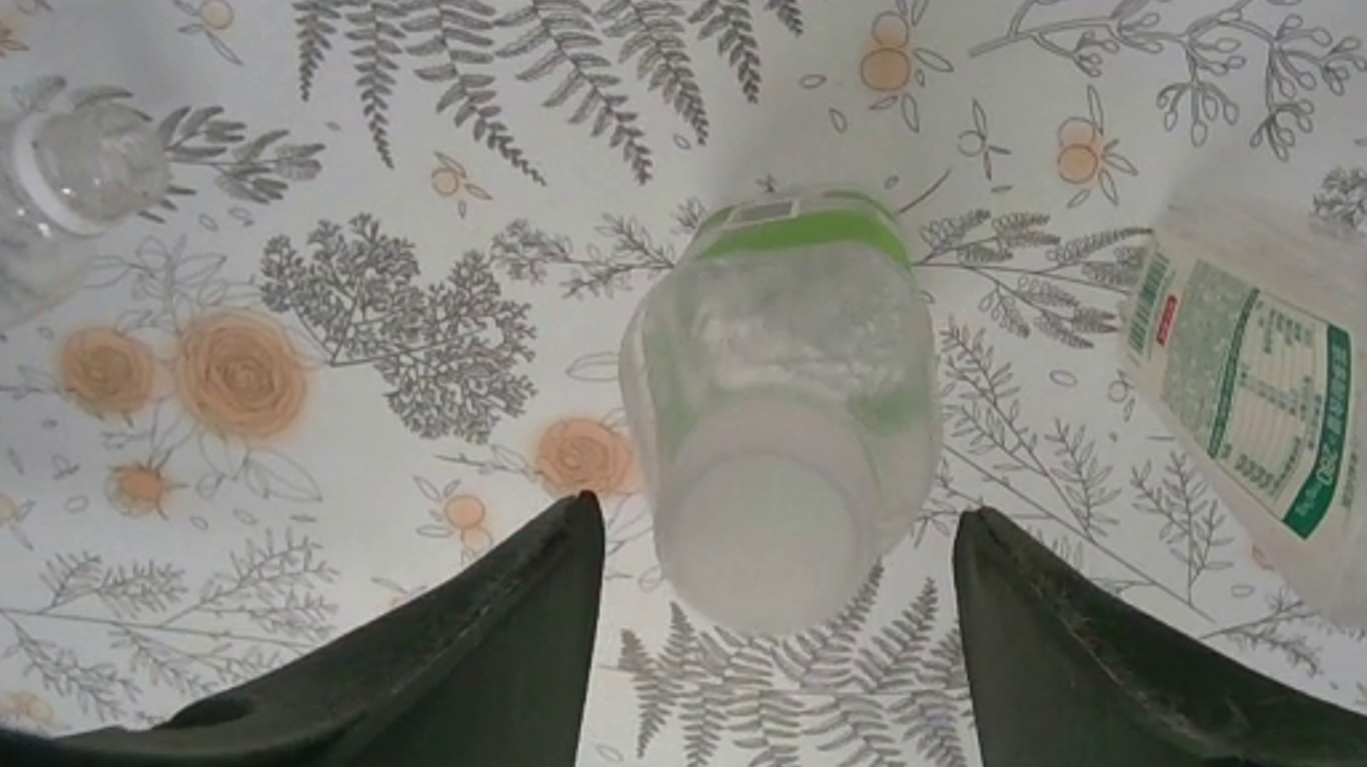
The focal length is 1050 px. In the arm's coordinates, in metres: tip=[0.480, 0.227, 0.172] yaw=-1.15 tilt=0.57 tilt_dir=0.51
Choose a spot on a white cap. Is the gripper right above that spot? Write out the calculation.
White cap: at (768, 496)
Spot straight below the gripper: (781, 488)
Offset right in the picture ~ -0.002 m
Offset up in the picture ~ -0.001 m
Picture right, in the arm's axes = (cos(yaw), sin(yaw)) = (cos(-1.15), sin(-1.15)) = (0.408, -0.913)
Picture up, in the arm's axes = (-sin(yaw), cos(yaw)) = (0.913, 0.408)
Move = offset right * picture right + offset up * picture up = -0.002 * (0.408, -0.913) + (-0.001) * (0.913, 0.408) = (-0.002, 0.001) m
New position = tip + move = (0.480, 0.227) + (-0.002, 0.001) = (0.478, 0.228) m
Length of the move = sqrt((-0.002)**2 + 0.001**2) = 0.002 m
Lined up (within 0.02 m)? 0.002 < 0.02, so yes
